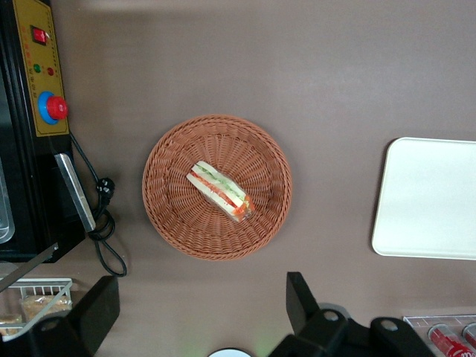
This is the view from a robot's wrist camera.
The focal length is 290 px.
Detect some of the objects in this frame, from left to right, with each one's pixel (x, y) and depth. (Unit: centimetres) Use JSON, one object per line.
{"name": "clear plastic bin", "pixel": [7, 225], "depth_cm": 49.2}
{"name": "packaged bread", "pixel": [32, 305], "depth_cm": 63.9}
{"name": "black toaster oven", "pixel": [38, 211], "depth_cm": 49.7}
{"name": "wrapped sandwich", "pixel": [218, 188], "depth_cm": 52.1}
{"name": "brown wicker basket", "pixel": [237, 147], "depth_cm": 58.9}
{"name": "white rectangular tray", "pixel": [427, 206], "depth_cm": 63.0}

